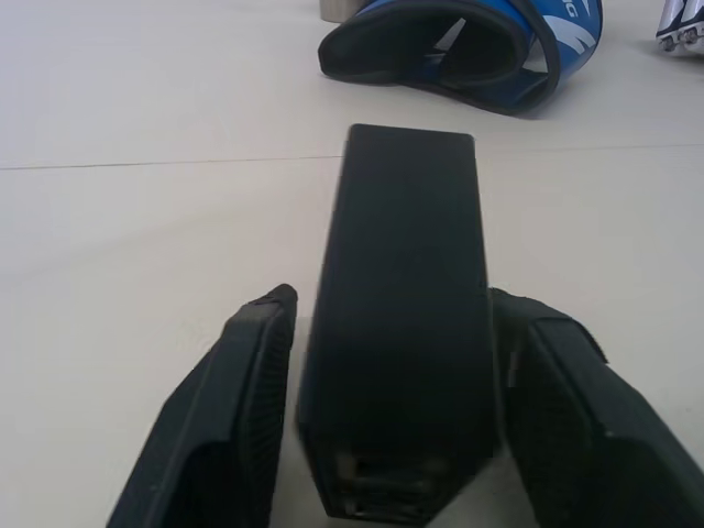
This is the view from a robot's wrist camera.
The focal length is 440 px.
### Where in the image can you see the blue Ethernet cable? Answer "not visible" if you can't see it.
not visible

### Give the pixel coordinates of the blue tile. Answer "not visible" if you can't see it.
not visible

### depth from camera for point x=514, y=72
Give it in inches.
8 in.

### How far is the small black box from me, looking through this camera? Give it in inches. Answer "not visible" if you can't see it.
3 in.

